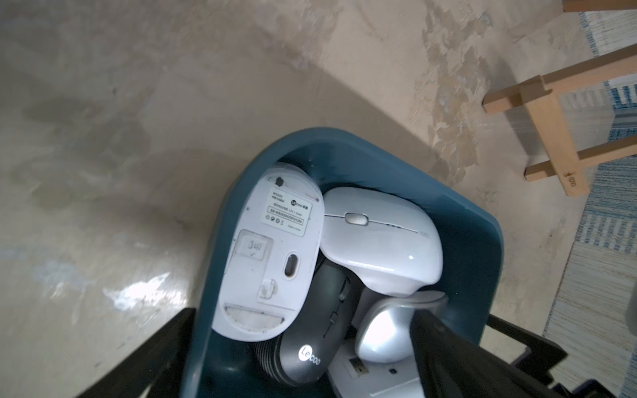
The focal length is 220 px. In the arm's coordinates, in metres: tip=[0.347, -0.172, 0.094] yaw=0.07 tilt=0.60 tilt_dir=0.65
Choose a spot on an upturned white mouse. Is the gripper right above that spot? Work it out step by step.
Upturned white mouse: at (272, 254)
Spot straight below the gripper: (283, 288)
Gap right in the picture: about -0.004 m
Gap up in the picture: about 0.017 m
Picture right, in the arm's axes = (cos(yaw), sin(yaw)) = (cos(0.07), sin(0.07)) = (0.998, 0.070)
Picture up, in the arm's axes = (-sin(yaw), cos(yaw)) = (-0.070, 0.998)
Move = gap right * picture right + gap up * picture up = -0.004 * (0.998, 0.070) + 0.017 * (-0.070, 0.998) = (-0.005, 0.017) m
New position = tip + move = (0.347, -0.172) + (-0.005, 0.017) = (0.342, -0.155) m
Length of the move = sqrt((-0.005)^2 + 0.017^2) = 0.018 m
Lined up (within 0.02 m)? 0.018 < 0.02, so yes
